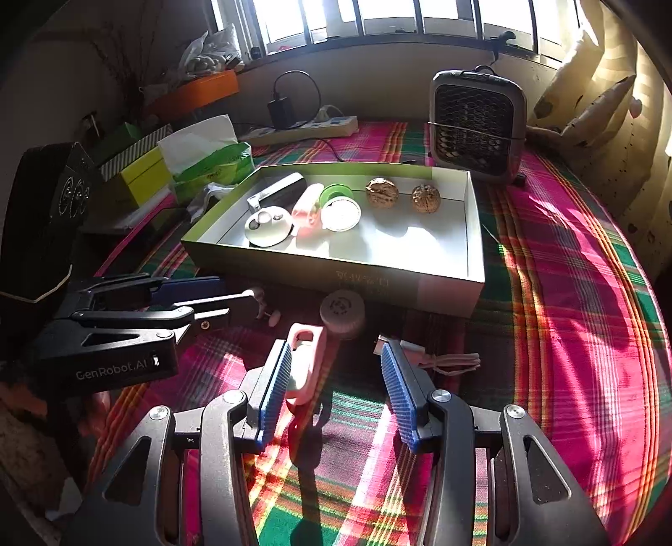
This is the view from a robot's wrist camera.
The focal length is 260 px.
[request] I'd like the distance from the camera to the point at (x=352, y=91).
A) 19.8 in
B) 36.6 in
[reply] A
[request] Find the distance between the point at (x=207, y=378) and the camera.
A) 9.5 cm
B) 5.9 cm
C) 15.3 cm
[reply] C
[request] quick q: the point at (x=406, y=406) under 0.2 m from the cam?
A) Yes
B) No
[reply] A
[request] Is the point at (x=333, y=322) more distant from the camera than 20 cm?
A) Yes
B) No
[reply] B
